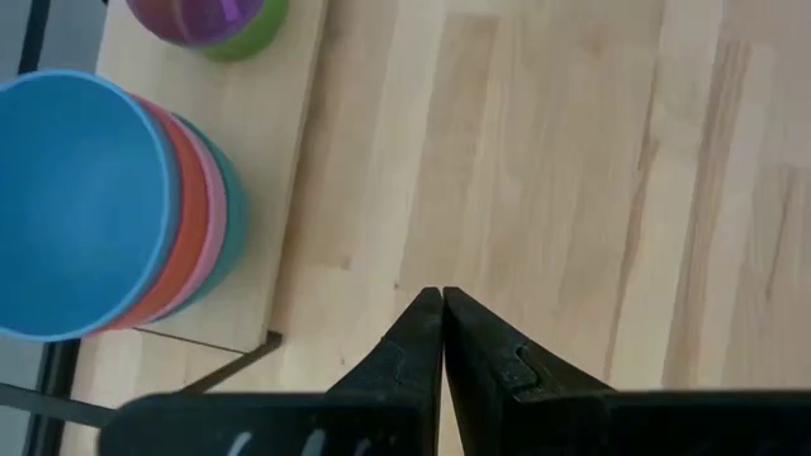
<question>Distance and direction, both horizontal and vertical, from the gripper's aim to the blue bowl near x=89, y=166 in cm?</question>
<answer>Left: 22.9 cm / up: 0.3 cm.</answer>
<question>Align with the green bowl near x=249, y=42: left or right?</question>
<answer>Left.</answer>
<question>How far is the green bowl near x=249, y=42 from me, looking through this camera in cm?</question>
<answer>32.8 cm.</answer>
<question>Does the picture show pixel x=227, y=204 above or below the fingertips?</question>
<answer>Above.</answer>
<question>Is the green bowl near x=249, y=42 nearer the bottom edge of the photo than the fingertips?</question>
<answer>No.</answer>
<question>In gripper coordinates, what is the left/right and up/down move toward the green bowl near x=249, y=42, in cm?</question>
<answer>Left: 14.0 cm / up: 8.7 cm.</answer>
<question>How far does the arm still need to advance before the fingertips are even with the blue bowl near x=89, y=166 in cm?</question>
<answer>17.9 cm.</answer>
